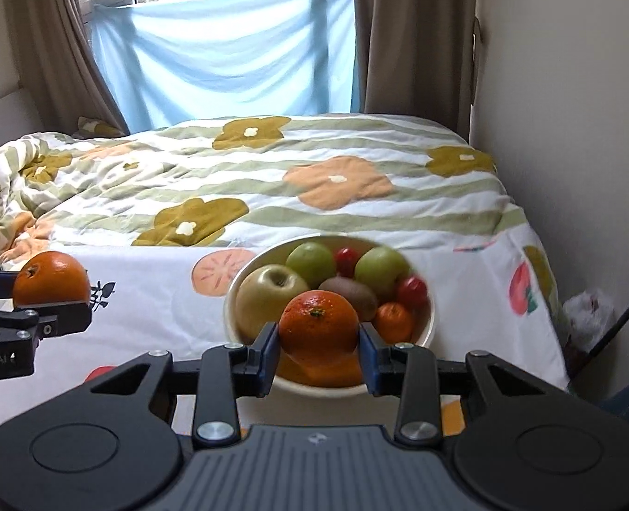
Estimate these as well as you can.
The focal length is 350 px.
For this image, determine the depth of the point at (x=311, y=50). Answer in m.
approx. 1.398 m
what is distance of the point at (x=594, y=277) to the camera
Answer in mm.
approx. 673 mm
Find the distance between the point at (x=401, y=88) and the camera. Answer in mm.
approx. 1340 mm
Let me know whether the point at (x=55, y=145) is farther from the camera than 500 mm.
yes
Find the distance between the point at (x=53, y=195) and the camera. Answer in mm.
approx. 947 mm
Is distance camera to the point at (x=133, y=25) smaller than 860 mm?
no
